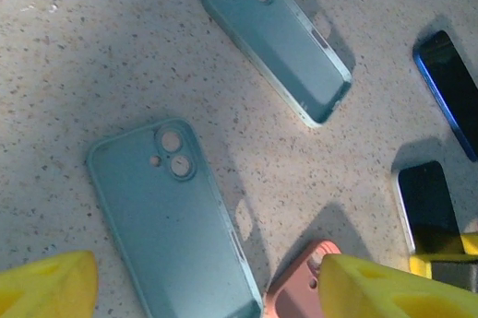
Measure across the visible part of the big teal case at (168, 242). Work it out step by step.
Physical size ≈ 7.6 cm
Edge pixels: (124, 261), (229, 218)
Size in pixels = √((229 - 124)² + (261 - 218)²) = 113 px
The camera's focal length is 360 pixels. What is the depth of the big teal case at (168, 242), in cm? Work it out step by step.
Distance from the camera = focal length · physical size / size in pixels = 360 · 7.6 / 113 = 24.2 cm
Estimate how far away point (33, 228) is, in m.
0.202
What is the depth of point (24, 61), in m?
0.220
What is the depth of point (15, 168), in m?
0.204
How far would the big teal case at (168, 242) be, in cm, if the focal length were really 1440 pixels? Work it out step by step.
Distance from the camera = focal length · physical size / size in pixels = 1440 · 7.6 / 113 = 96.8 cm
